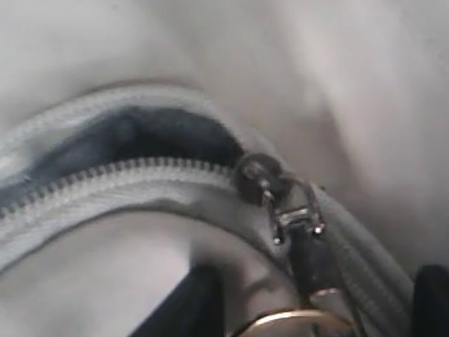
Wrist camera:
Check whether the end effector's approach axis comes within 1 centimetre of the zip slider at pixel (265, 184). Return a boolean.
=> false
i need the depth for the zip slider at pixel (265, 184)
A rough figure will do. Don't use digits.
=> eleven centimetres
